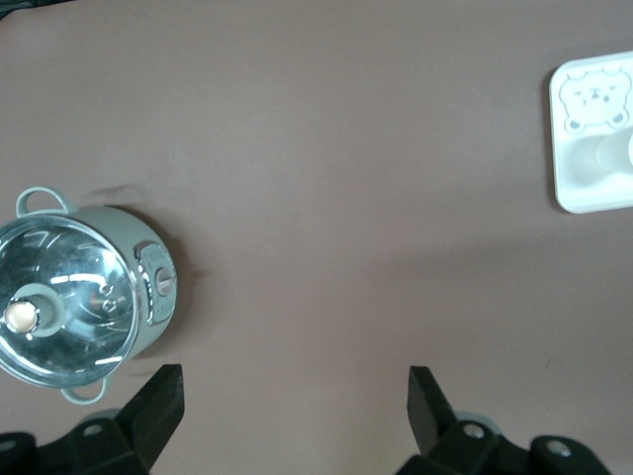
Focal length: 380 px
The vector from pixel <419, 15> to the tray located at <579, 189> has a length of 36cm.
The segment joining pixel <19, 133> and pixel <116, 298> has a length of 33cm.
The photo places the tray located at <579, 189> at a depth of 58cm.
From the look of it, pixel <419, 15> is 56cm from the camera.
